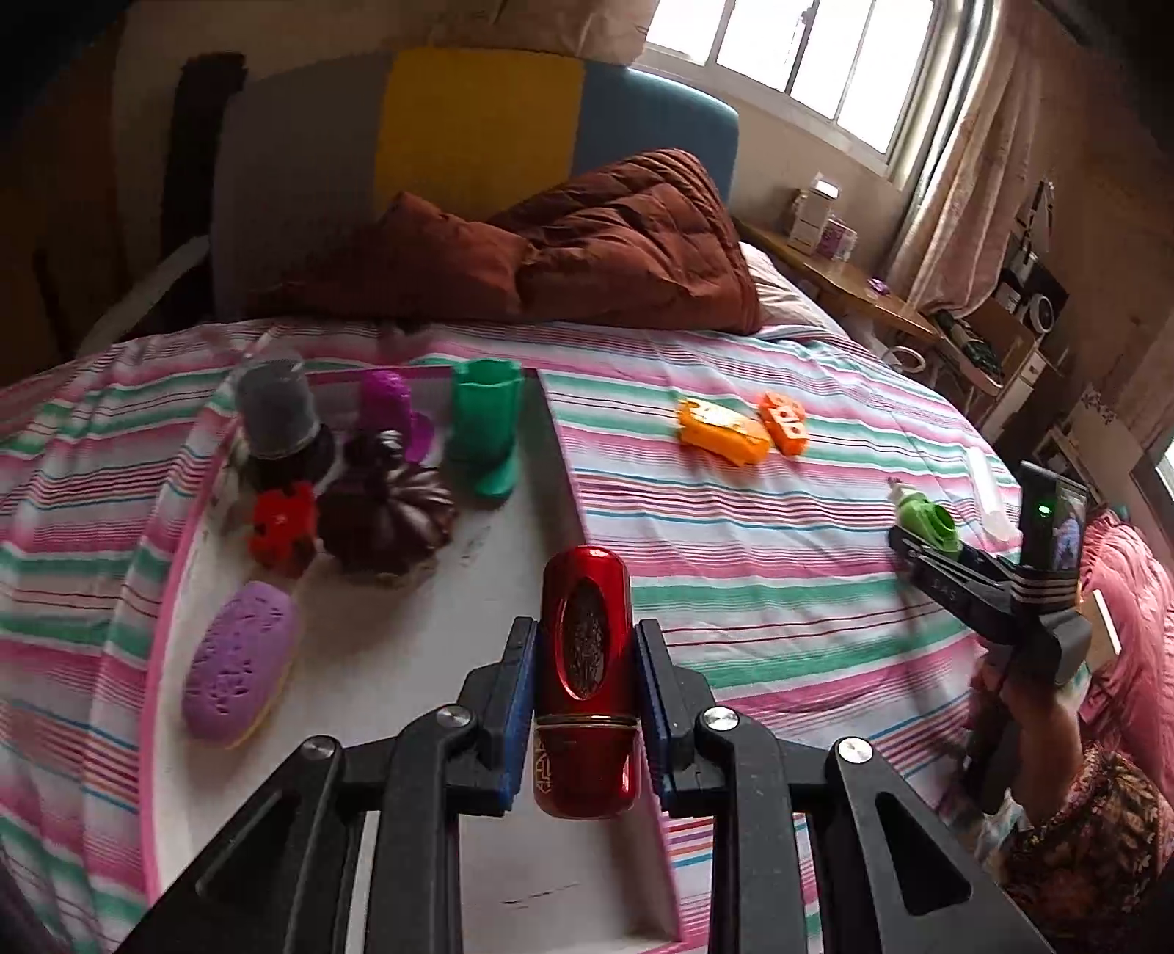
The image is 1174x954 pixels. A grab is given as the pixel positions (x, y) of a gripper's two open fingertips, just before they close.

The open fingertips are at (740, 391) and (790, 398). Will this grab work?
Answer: No

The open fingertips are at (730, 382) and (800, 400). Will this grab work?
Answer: No

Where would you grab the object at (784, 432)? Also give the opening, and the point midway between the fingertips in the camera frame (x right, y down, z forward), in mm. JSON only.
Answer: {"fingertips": [[759, 419], [813, 432]], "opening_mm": 61, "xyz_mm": [174, -74, 349]}

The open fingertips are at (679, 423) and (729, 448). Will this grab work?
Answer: No

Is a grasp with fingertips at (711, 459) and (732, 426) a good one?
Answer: Yes

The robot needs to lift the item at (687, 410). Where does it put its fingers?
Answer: [[663, 419], [771, 462]]

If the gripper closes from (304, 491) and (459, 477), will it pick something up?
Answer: Yes

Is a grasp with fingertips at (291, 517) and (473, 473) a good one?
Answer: Yes

